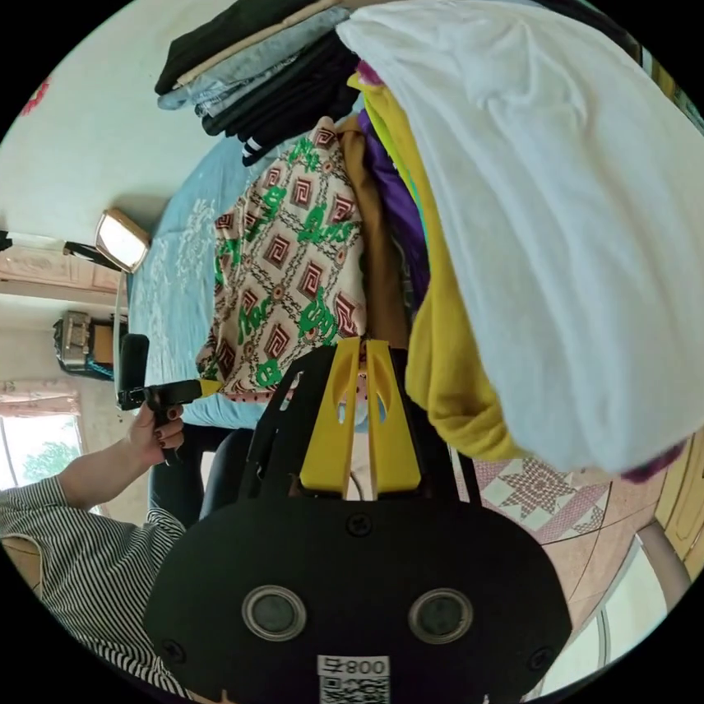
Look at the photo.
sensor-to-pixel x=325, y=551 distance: 4.0cm
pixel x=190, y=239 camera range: 67.0cm
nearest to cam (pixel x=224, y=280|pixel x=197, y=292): pixel x=224, y=280
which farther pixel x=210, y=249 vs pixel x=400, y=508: pixel x=210, y=249
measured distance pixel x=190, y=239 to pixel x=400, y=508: 98.0cm
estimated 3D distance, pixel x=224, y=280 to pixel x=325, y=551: 48.3cm
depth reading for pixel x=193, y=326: 59.5cm
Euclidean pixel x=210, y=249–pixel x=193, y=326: 23.4cm
